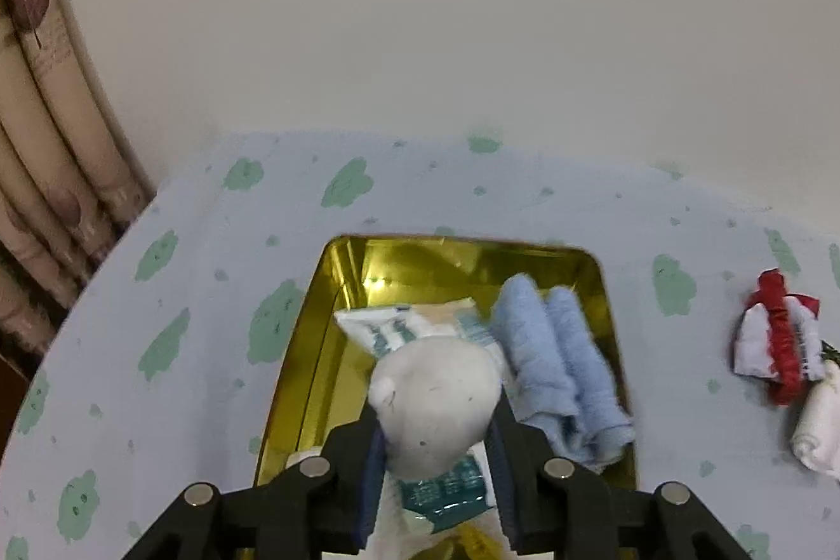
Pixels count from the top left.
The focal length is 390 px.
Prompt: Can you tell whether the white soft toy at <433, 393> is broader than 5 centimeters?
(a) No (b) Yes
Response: a

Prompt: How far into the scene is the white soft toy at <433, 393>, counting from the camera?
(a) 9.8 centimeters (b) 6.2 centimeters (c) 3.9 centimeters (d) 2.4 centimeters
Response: a

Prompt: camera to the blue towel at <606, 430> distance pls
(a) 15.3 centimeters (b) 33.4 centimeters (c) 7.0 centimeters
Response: a

